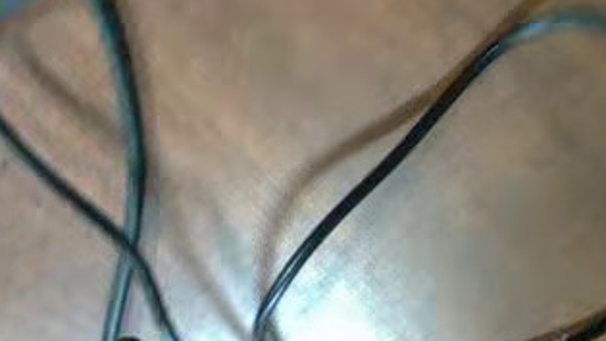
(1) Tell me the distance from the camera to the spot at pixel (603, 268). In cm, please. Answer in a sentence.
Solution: In this image, the depth of the spot at pixel (603, 268) is roughly 16.9cm.
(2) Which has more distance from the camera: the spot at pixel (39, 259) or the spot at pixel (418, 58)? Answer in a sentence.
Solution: Of the spot at pixel (418, 58) and the spot at pixel (39, 259), the one farther from the camera is the spot at pixel (39, 259).
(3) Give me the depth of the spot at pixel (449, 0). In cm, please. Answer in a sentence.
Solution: The spot at pixel (449, 0) sits 13.9cm from the camera.
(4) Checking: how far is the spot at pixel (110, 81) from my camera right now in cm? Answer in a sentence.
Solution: The camera is separated from the spot at pixel (110, 81) by 15.0cm.
